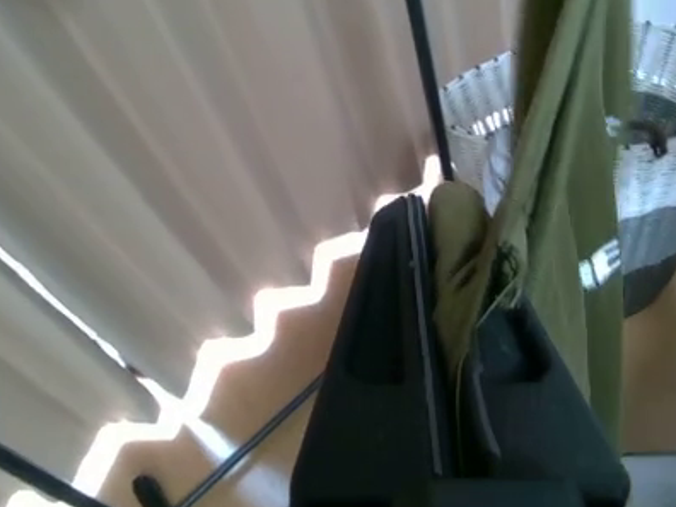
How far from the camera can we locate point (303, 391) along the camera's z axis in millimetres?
1135

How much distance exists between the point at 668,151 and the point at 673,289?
1.315ft

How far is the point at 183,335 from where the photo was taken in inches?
45.17

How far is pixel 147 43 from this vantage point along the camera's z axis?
802 millimetres

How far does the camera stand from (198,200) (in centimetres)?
99.9

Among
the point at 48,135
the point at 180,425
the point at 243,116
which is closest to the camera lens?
the point at 48,135

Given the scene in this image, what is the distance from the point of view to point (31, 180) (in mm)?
830

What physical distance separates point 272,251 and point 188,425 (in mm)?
387

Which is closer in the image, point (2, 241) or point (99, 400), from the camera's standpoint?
point (2, 241)

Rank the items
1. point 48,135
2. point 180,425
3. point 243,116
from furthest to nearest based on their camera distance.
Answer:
point 180,425, point 243,116, point 48,135

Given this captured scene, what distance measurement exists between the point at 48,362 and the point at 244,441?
373mm

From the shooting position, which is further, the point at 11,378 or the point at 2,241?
the point at 11,378

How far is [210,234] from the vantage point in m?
1.054

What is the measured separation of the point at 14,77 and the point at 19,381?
524 millimetres

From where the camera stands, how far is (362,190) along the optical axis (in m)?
1.241

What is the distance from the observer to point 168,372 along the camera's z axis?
114.3 cm

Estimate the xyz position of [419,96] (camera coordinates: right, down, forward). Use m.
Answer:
(0.175, -0.341, 1.197)

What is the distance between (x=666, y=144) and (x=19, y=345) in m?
1.024

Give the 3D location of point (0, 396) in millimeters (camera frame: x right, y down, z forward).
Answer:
(-552, 235, 968)

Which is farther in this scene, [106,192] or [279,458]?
[279,458]

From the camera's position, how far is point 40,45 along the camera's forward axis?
73.0cm

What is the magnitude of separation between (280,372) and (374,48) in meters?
0.675

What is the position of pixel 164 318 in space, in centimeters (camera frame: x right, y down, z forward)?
(-32.7, 12.2, 109.4)
